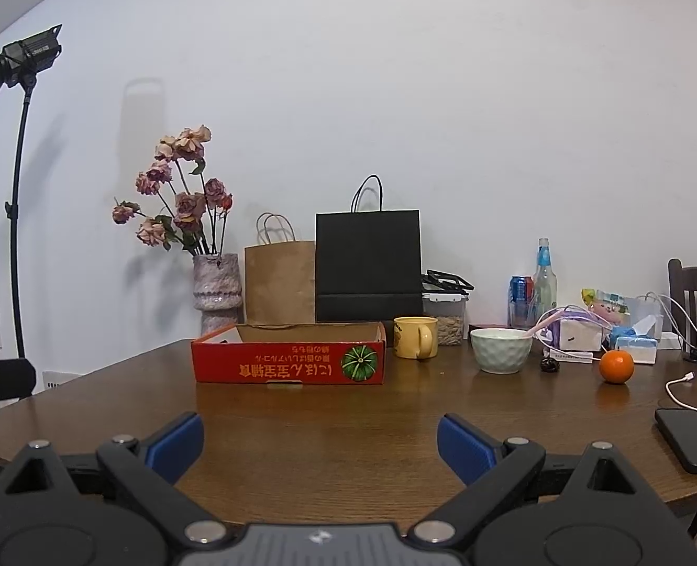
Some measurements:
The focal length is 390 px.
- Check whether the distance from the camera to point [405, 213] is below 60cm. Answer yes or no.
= No.
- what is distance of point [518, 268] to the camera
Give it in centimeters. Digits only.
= 98.4
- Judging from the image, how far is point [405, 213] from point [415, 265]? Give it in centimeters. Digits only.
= 12.4
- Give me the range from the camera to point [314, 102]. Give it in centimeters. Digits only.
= 104.1
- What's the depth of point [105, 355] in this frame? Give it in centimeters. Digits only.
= 116.7
